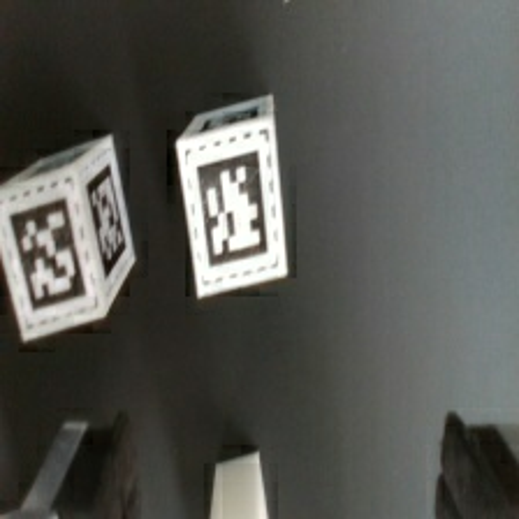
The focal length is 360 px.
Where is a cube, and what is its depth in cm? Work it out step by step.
Location: (228, 158)
Opposite edges: (186, 203), (280, 191)
Apparent size = √((280 - 186)² + (203 - 191)²) = 95 px
Actual size ≈ 3.1 cm
Distance = focal length × actual size / apparent size = 360 × 3.1 / 95 = 11.7 cm
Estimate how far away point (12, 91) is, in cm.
14.2
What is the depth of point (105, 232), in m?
0.133
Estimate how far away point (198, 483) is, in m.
0.175
